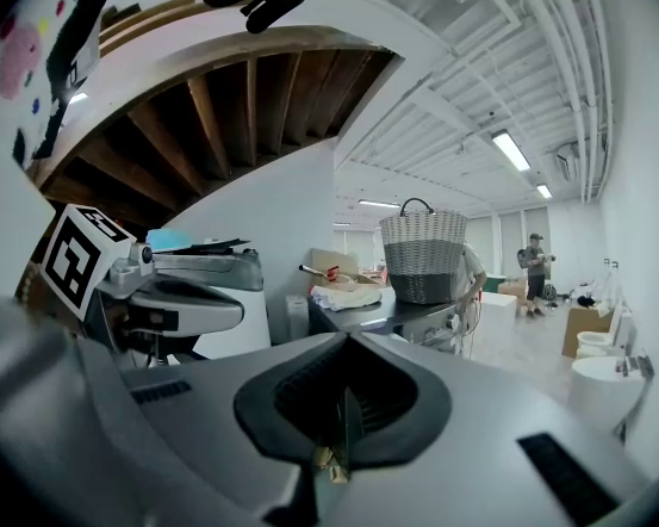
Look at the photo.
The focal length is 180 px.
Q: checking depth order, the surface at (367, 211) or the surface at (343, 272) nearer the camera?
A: the surface at (343, 272)
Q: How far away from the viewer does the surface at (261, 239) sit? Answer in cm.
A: roughly 177 centimeters
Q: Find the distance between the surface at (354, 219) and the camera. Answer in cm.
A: roughly 485 centimeters
